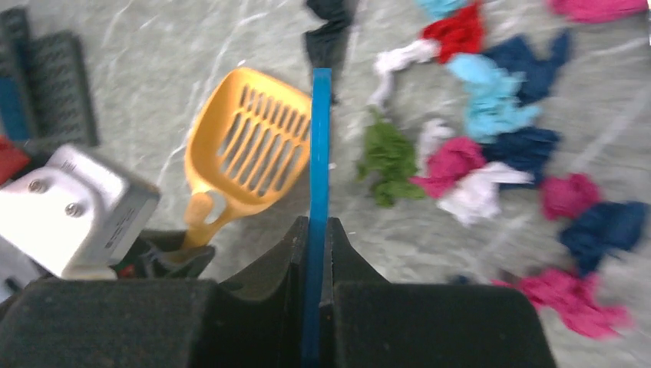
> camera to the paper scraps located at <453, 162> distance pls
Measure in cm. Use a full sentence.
From the viewpoint of this photo, the paper scraps located at <453, 162> is 21.8 cm away.
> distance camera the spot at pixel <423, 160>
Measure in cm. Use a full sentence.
The spot at pixel <423, 160> is at a depth of 25.0 cm.
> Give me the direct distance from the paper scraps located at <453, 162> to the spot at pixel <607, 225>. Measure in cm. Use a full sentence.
The Euclidean distance from the paper scraps located at <453, 162> to the spot at pixel <607, 225> measures 10.1 cm.
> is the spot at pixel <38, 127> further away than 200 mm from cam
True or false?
true
